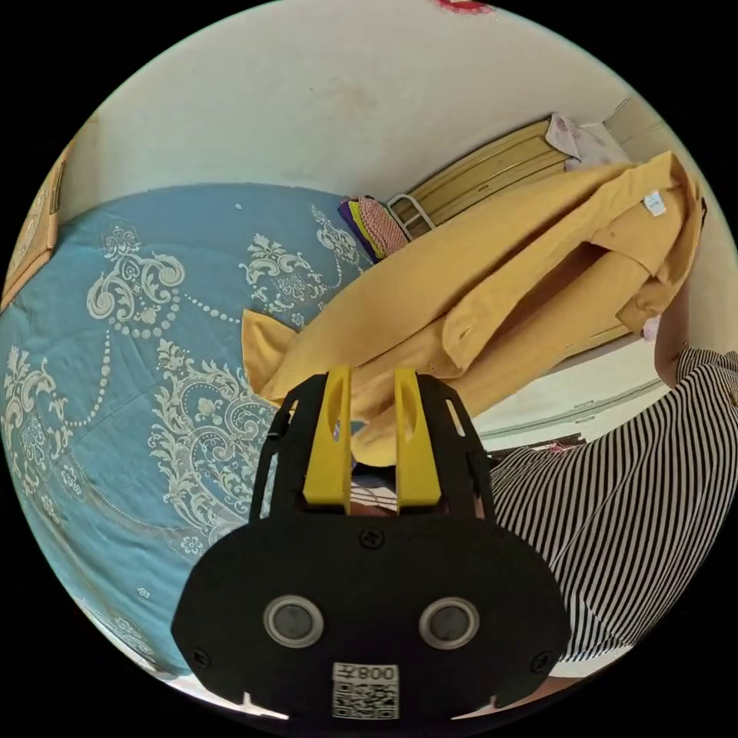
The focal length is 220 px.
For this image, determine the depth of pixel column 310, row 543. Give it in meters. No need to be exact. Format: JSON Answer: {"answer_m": 0.05}
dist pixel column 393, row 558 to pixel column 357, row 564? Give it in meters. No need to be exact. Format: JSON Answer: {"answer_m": 0.01}
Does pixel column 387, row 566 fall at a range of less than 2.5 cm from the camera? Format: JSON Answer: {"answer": false}
